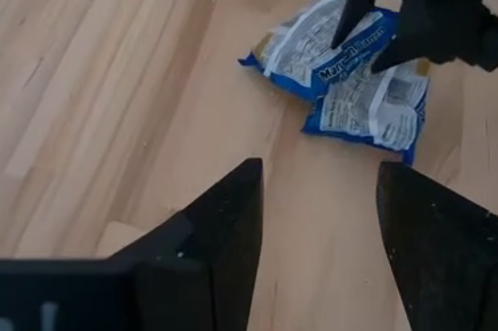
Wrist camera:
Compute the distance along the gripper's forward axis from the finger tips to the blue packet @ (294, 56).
About 0.338 meters
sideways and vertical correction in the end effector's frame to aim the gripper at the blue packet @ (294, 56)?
Left: 0.005 meters; down: 0.048 meters
